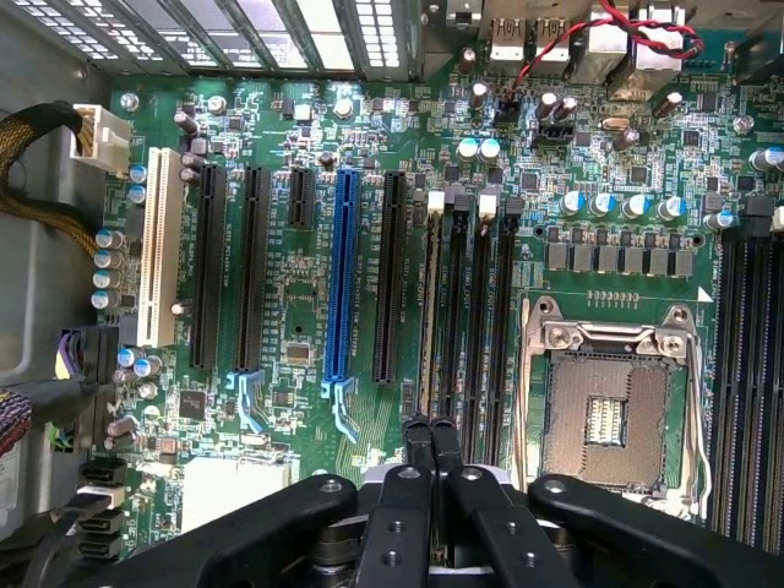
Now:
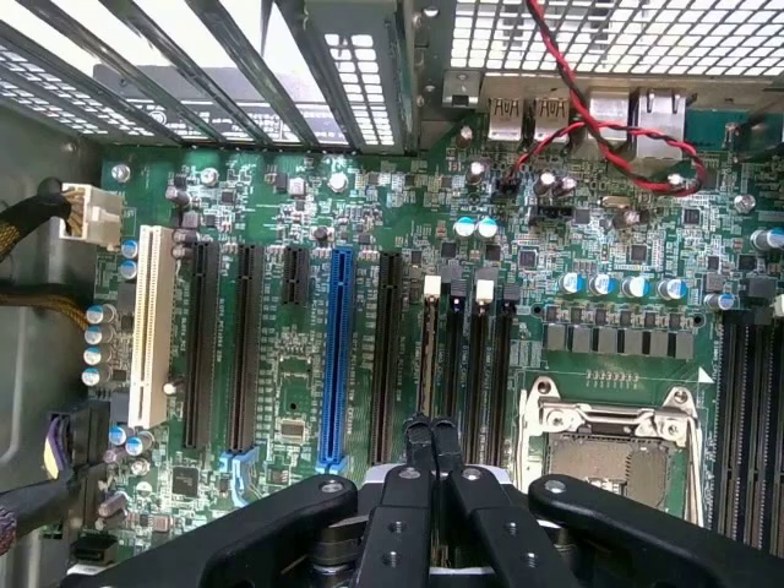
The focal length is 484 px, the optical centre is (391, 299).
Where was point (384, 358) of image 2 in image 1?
[388, 279]
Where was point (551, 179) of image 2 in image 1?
[553, 99]
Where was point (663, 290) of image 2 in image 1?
[663, 210]
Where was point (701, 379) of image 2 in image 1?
[700, 298]
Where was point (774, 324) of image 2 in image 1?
[772, 237]
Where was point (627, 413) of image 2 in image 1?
[628, 331]
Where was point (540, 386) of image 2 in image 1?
[542, 307]
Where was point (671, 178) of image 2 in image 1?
[671, 97]
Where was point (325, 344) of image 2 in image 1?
[330, 267]
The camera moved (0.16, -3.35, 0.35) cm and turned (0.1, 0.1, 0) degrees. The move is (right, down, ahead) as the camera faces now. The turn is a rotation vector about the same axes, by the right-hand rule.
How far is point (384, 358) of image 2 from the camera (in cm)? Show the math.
Match in image 1: (388, 279)
Lens distortion: small
Without the rotation = (388, 279) rotated by (-0.1, -0.1, 0) degrees = (387, 280)
Shift in y = 280 − 358 = -78 px
Pixels from centre = 280 − 299 = -19 px
Depth = (focal length × move down − pixels from centre × move ahead) / shift = (484 × (-3.35) − (-19) × 0.35) / (-78) = (-1621.4 − (-6.65)) / (-78) = -1614.75 / (-78) = 20.7 cm
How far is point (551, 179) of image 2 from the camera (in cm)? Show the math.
Match in image 1: (553, 99)
Lens distortion: small
Without the rotation = (553, 99) rotated by (-0.1, -0.1, 0) degrees = (552, 100)
Shift in y = 100 − 179 = -79 px
Pixels from centre = 100 − 299 = -199 px
Depth = (focal length × move down − pixels from centre × move ahead) / shift = (484 × (-3.35) − (-199) × 0.35) / (-79) = (-1621.4 − (-69.65)) / (-79) = -1551.75 / (-79) = 19.6 cm
